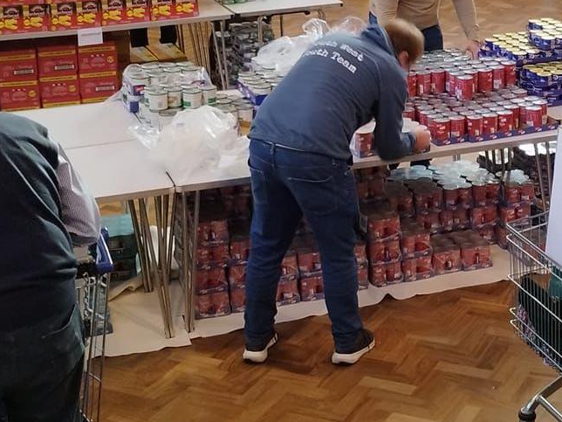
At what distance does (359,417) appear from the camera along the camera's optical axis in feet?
16.9

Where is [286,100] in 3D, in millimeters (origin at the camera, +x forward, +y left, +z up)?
(5161, -28, 439)

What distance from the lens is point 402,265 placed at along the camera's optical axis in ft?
20.9

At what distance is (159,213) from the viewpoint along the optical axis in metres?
6.12

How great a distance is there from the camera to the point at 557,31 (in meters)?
6.89

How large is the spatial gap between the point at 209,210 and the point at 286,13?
309 cm

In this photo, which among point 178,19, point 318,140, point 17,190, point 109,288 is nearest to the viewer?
point 17,190

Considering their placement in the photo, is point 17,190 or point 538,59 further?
point 538,59

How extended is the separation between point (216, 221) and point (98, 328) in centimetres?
155

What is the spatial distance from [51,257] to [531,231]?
163 centimetres

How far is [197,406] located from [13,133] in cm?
198

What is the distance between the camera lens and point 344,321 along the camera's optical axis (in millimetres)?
5501

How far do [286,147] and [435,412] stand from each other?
4.02 ft

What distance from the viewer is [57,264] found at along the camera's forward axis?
3728 mm

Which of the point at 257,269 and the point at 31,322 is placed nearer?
the point at 31,322

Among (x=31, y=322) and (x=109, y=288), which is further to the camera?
(x=109, y=288)

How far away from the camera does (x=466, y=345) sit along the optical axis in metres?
5.72

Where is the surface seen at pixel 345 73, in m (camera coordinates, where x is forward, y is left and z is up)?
(5.13, -0.26, 0.55)

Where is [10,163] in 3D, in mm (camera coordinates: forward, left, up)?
(3600, 724, 127)

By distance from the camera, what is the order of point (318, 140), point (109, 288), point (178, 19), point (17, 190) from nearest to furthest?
point (17, 190), point (318, 140), point (109, 288), point (178, 19)

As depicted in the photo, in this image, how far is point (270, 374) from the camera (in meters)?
5.58

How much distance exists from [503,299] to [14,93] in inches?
143

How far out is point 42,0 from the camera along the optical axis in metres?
8.05
